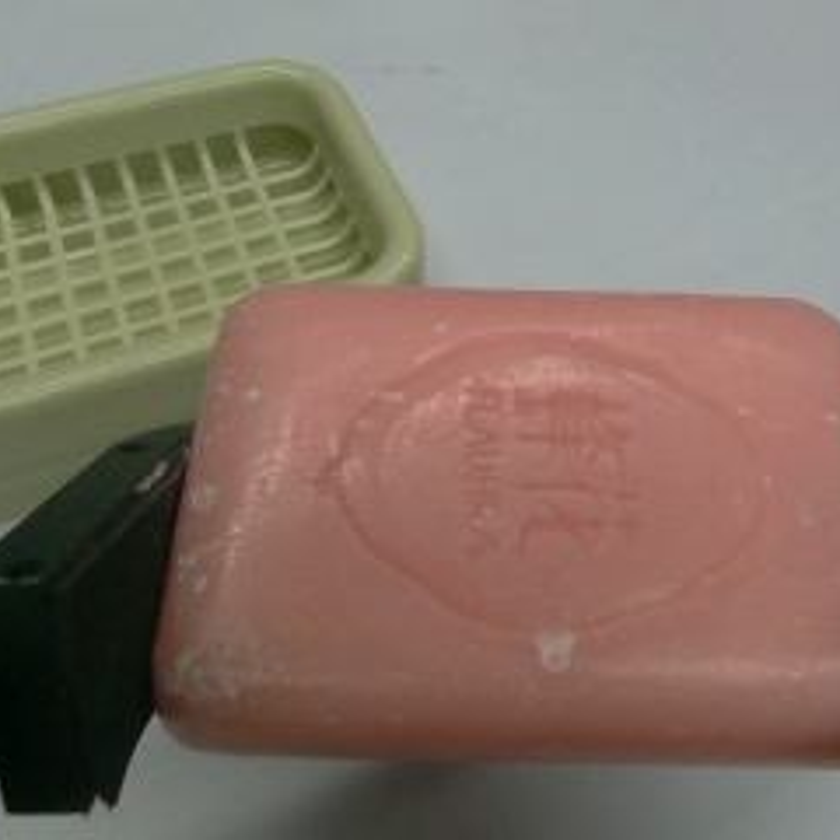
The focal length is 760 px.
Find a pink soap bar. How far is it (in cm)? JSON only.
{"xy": [540, 537], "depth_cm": 7.4}
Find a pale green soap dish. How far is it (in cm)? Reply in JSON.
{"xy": [29, 246], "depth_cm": 17.6}
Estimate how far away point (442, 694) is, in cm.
6.8
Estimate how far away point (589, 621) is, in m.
0.07
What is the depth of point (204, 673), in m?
0.07
